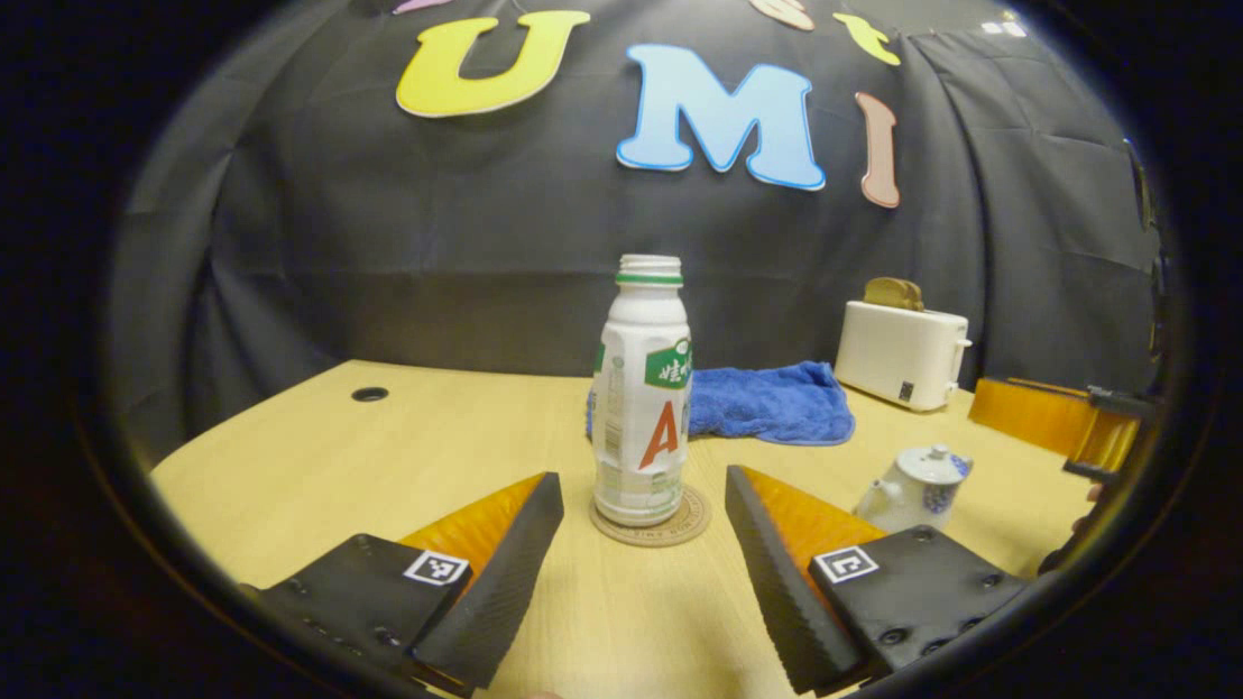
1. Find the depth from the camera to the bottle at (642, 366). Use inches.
7.8 in.
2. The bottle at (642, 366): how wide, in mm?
58 mm.
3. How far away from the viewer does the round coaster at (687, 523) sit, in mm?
231 mm.
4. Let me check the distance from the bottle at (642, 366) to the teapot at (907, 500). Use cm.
22.3 cm.
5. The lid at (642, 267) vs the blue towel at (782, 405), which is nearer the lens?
The lid.
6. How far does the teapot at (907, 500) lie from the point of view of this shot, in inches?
6.3 in.
